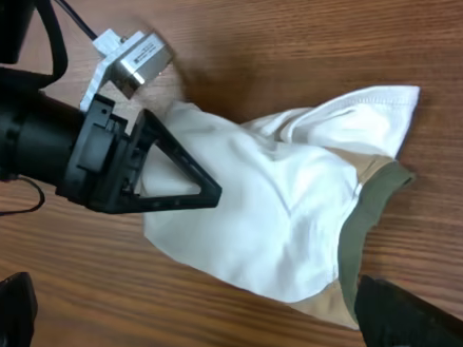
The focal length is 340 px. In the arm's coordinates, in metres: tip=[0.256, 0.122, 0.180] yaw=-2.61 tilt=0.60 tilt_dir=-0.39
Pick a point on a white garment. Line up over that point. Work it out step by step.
White garment: pixel (259, 241)
Where the gripper would land: (287, 225)
Gap right in the image ≈ -0.017 m
Gap up in the image ≈ -0.012 m
Image right, in the arm's axes = (cos(yaw), sin(yaw)) = (cos(-2.61), sin(-2.61)) = (-0.862, -0.507)
Image up, in the arm's axes = (-sin(yaw), cos(yaw)) = (0.507, -0.862)
Move = gap right * image right + gap up * image up = -0.017 * (-0.862, -0.507) + (-0.012) * (0.507, -0.862) = (0.009, 0.019) m
Goal = tip + move = (0.256, 0.122) + (0.009, 0.019) = (0.265, 0.141) m
Distance to move = sqrt(0.009^2 + 0.019^2) = 0.021 m
Already lined up (within 0.02 m)? 0.021 >= 0.02, so no
